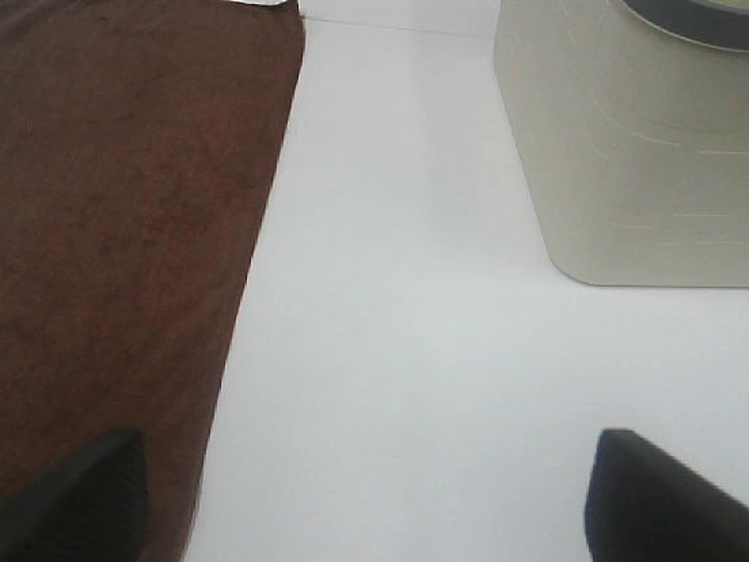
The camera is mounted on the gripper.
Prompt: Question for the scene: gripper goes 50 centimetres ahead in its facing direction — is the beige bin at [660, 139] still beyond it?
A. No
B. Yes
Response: A. No

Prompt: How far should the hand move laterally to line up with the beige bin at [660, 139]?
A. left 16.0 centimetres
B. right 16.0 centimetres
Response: B. right 16.0 centimetres

